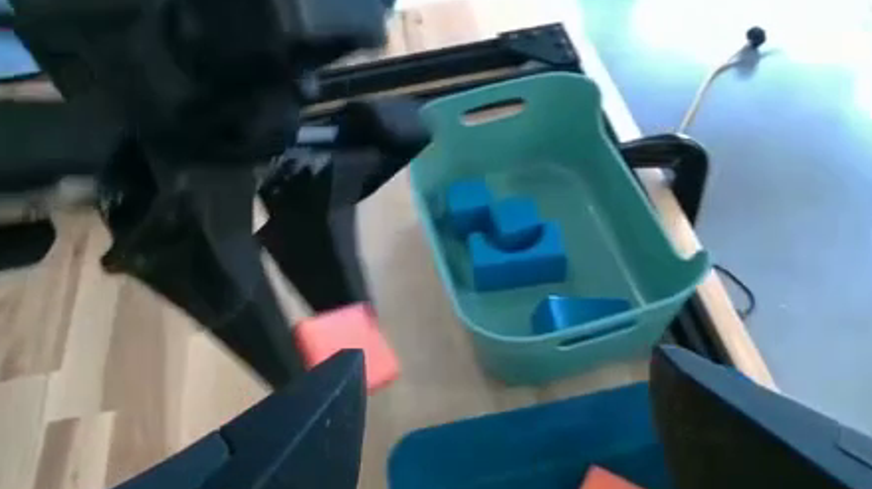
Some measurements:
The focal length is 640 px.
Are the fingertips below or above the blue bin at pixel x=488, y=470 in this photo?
Above
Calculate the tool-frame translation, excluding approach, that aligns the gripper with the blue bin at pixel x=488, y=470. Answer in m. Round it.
Right: 0.01m, down: 0.18m
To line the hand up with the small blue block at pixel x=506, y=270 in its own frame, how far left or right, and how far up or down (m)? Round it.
Right: 0.02m, down: 0.10m
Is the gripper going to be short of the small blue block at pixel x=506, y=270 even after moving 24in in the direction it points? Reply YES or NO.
NO
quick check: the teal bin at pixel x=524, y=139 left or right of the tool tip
Right
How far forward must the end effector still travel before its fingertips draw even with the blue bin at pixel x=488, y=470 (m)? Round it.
0.20m
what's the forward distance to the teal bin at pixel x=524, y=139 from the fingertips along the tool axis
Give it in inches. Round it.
15in
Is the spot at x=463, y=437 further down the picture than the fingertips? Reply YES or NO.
YES
